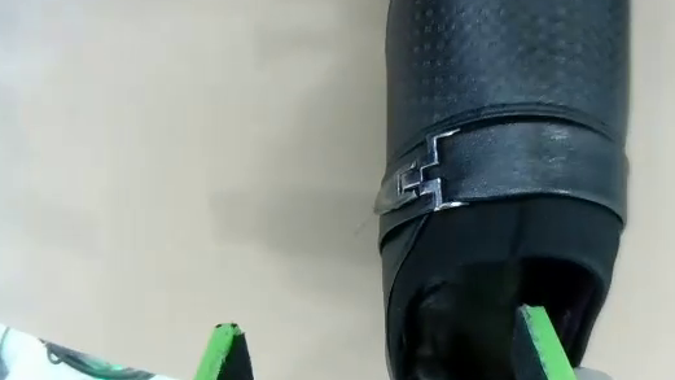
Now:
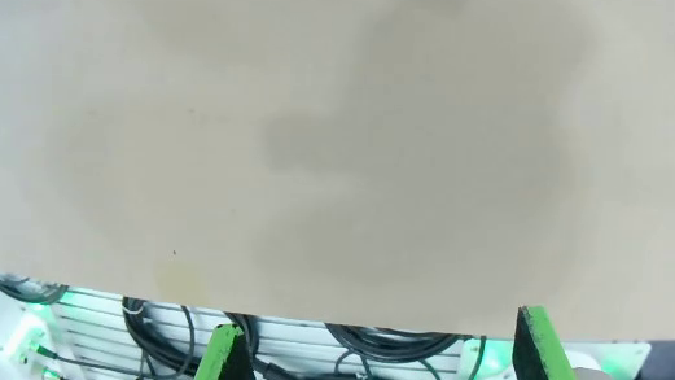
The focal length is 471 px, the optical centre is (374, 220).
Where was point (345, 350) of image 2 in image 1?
out of view
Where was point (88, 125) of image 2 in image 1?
hidden
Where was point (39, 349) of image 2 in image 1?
out of view
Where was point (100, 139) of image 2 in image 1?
hidden
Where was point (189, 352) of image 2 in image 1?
out of view
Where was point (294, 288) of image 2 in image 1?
out of view
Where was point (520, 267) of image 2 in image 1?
out of view
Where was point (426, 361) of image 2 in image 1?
out of view
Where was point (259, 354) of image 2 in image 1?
out of view
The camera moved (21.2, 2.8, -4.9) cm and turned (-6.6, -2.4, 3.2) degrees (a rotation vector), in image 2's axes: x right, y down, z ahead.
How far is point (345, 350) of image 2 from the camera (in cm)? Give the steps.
Match in image 1: out of view, so can't triangulate
Depth by eye ≈ 55.6 cm
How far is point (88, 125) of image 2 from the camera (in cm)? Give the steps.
Match in image 1: hidden, so can't triangulate
Depth by eye ≈ 26.6 cm
